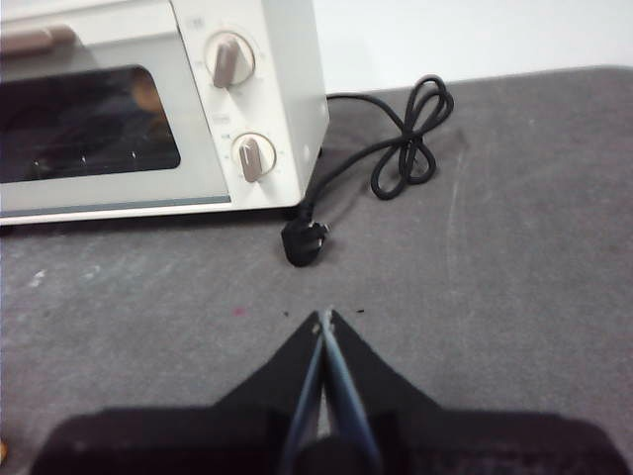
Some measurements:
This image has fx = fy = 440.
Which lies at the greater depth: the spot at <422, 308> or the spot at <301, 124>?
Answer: Farther: the spot at <301, 124>
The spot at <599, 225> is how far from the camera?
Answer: Close to 349 mm.
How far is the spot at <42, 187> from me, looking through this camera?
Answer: I'd estimate 412 mm.
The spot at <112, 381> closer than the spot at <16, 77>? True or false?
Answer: True
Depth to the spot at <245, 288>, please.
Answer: Maybe 345 mm.
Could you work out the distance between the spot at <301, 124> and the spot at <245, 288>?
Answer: That's roughly 154 mm.
